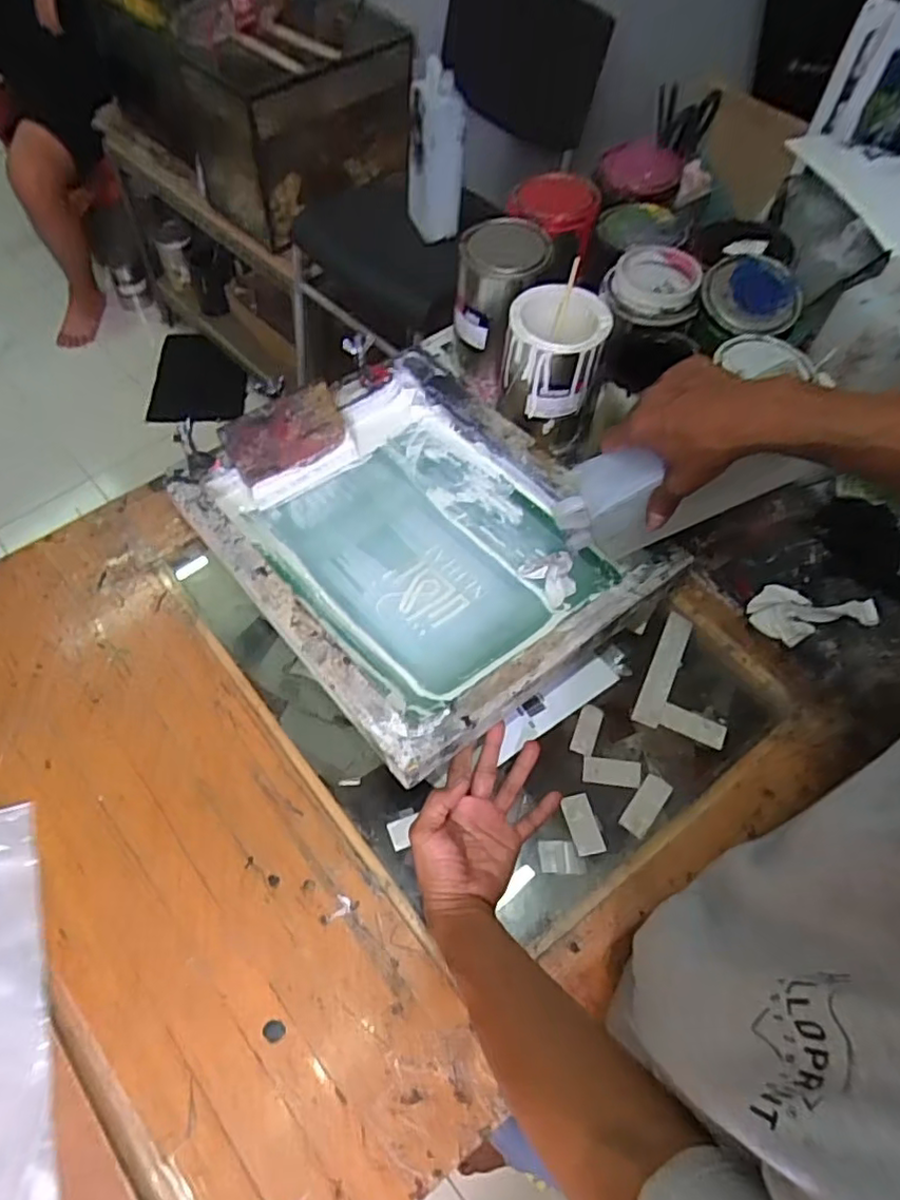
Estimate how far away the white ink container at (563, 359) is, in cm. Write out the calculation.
Edges: (577, 285), (535, 441)
Actual span ≈ 19.0 cm
Span in the image = √((577 − 535)² + (441 − 285)²) = 162 px
Focal length ≈ 650 px
Distance = focal length × actual span ÷ span in the image = 650 × 19.0 ÷ 162 = 76.2 cm
